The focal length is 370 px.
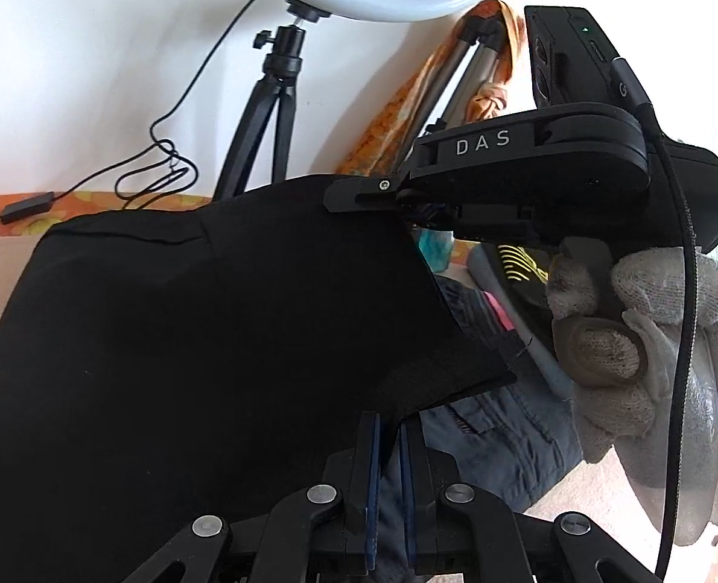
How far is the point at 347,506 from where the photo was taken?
71 mm

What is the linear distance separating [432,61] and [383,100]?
7.4cm

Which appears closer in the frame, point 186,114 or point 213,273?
point 213,273

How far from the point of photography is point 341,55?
0.334 metres

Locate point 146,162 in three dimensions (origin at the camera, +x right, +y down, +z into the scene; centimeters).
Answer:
(-23.3, -14.5, 33.9)

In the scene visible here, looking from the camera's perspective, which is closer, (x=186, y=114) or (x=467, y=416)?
(x=467, y=416)

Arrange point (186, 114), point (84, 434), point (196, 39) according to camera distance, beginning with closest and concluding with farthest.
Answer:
point (84, 434)
point (196, 39)
point (186, 114)

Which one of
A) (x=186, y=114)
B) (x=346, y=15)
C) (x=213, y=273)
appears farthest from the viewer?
(x=186, y=114)

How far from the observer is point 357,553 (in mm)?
59

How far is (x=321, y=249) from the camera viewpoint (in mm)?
178

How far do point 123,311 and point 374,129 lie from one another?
32.9 cm

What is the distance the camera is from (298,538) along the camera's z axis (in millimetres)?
60

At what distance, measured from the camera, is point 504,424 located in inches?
10.24

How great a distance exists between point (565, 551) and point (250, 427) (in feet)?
0.431

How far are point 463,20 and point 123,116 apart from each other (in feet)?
1.191

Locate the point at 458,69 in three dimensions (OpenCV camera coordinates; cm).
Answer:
(10.1, -24.5, 34.0)

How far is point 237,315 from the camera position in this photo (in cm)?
17.3

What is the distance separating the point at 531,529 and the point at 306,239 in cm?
15.6

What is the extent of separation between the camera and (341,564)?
0.060m

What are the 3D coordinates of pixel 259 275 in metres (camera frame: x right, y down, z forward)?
(-0.050, -0.008, 0.180)

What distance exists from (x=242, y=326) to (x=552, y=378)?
28.1 cm

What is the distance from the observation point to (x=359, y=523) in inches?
2.63
